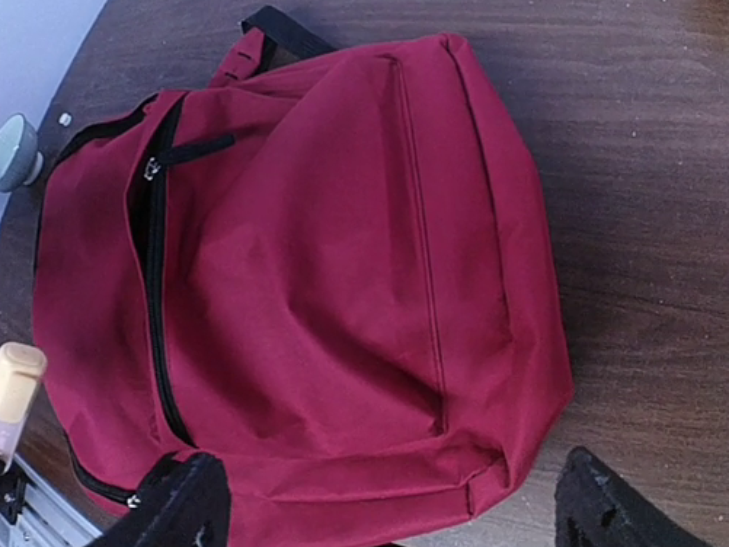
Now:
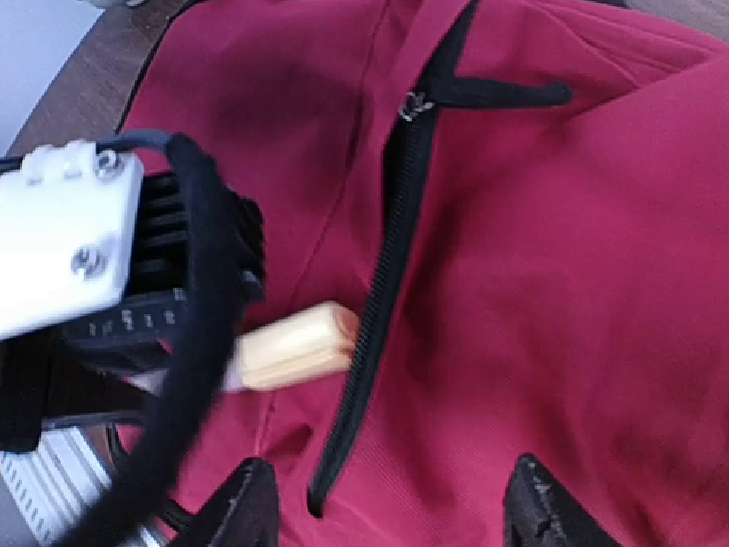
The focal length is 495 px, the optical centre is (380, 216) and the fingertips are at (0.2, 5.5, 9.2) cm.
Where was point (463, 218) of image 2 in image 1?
[203, 224]
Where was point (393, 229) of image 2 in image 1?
[151, 248]
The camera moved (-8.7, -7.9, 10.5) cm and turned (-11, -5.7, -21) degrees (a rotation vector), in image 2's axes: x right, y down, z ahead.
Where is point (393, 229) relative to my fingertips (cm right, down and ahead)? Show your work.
Same point in image 1: (151, 248)
Lens distortion: too large to triangulate
Depth by eye ≈ 14.3 cm
Right of the camera = (x − centre x) × depth / focal length = (393 − 380) × 14.3 / 495 = 0.4 cm
Down from the camera = (y − centre y) × depth / focal length = (229 − 216) × 14.3 / 495 = 0.4 cm
Offset = (right, down, depth) − fingertips = (0.4, 0.4, 14.3) − (0.2, 5.5, 9.2) = (0.2, -5.1, 5.1) cm
Between the fingers? no
